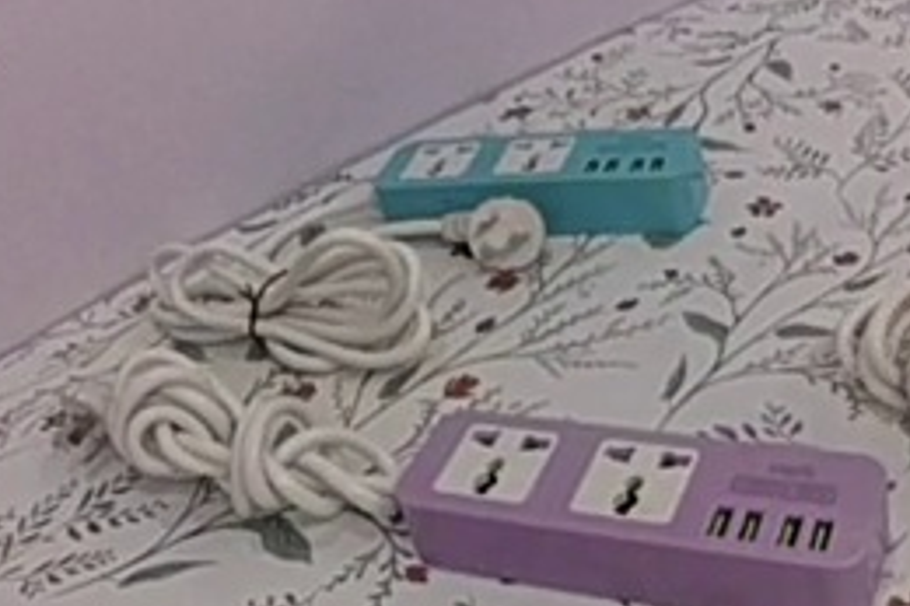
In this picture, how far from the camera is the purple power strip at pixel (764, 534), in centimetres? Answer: approx. 35.1 cm
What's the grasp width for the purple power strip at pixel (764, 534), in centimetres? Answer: approx. 5.4 cm
